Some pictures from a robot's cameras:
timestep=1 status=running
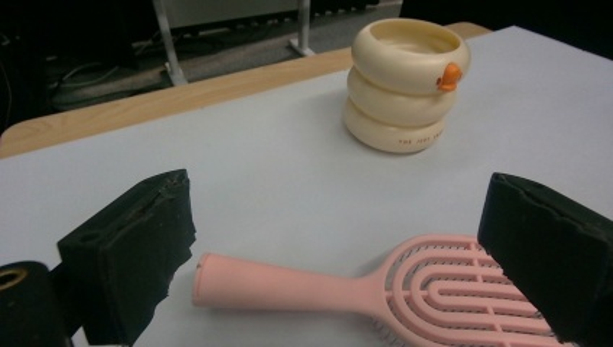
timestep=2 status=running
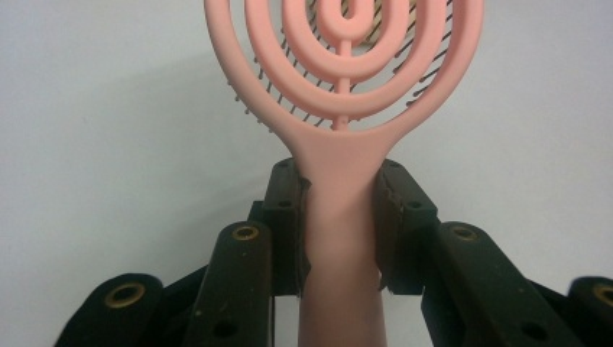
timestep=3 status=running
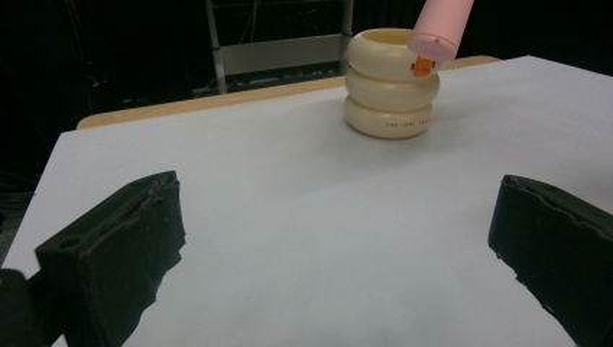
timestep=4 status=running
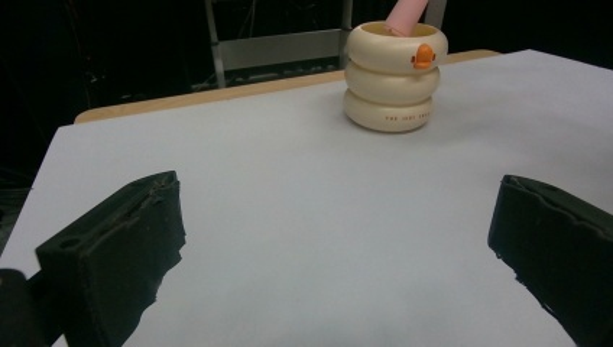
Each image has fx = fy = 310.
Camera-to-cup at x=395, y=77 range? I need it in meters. 0.309 m
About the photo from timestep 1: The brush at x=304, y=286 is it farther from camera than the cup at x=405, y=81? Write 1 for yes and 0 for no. 0
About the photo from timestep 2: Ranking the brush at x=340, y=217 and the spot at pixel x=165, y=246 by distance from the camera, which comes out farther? the spot at pixel x=165, y=246
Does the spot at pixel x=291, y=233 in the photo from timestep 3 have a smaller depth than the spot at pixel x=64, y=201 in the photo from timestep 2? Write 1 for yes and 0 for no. 0
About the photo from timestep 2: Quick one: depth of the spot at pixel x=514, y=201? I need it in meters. 0.199 m
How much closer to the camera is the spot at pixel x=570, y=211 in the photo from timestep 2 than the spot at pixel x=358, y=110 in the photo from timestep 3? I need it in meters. 0.149 m
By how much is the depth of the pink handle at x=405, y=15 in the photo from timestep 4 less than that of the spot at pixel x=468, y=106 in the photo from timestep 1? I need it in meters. 0.091 m
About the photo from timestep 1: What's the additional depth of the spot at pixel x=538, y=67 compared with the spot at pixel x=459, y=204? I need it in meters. 0.196 m
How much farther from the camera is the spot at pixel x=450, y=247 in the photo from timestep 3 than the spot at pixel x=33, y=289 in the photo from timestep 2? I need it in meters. 0.061 m
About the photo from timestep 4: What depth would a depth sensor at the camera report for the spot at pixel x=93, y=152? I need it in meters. 0.319 m
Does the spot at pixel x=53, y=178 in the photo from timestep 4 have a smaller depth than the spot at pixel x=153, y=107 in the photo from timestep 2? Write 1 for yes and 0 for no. 0
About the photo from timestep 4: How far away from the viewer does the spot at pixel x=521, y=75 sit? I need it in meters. 0.492 m
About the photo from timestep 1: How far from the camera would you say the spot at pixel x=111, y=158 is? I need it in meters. 0.289 m
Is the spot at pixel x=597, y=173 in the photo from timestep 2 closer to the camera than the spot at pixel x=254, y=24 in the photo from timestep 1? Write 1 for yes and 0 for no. 1
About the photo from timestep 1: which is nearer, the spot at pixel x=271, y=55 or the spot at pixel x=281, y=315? the spot at pixel x=281, y=315
